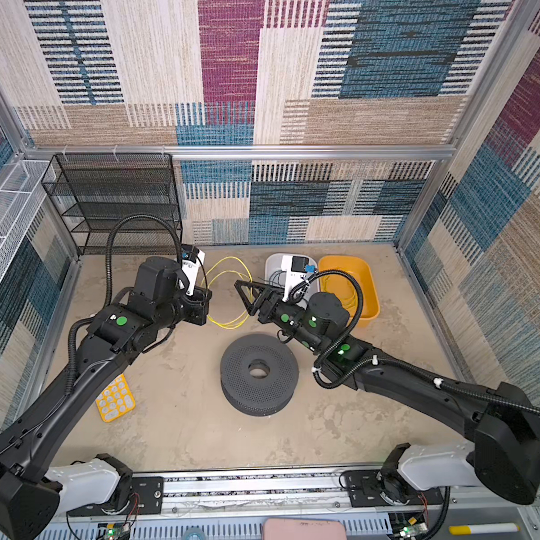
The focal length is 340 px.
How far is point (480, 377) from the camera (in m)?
0.908
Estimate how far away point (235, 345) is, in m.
0.921
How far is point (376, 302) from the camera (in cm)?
100.4
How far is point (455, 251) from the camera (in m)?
1.002
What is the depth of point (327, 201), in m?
1.157
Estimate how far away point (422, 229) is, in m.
1.165
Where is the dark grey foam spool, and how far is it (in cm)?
(259, 396), 81.9 cm
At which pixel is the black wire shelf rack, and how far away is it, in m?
(89, 195), 1.101 m
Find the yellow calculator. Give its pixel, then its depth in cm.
(117, 400), 86.7 cm
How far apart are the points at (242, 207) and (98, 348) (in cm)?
79.7
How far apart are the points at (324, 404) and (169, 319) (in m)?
0.513
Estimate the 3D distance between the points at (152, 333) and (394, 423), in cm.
67.1
